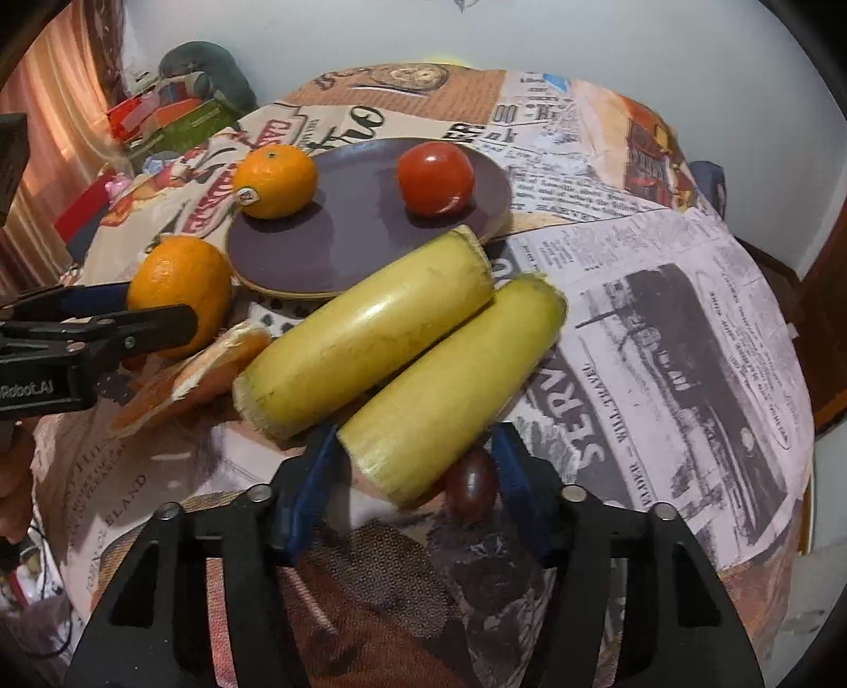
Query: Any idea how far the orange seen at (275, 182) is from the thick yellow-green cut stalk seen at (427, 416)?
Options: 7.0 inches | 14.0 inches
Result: 7.0 inches
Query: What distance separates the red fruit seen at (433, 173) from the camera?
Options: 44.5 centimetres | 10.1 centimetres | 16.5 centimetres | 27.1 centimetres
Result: 16.5 centimetres
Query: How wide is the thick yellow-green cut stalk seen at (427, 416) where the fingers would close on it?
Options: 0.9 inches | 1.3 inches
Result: 1.3 inches
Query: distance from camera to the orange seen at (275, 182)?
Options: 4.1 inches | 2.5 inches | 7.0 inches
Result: 7.0 inches
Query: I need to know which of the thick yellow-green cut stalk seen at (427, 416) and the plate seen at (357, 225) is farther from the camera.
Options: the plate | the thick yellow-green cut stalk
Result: the plate
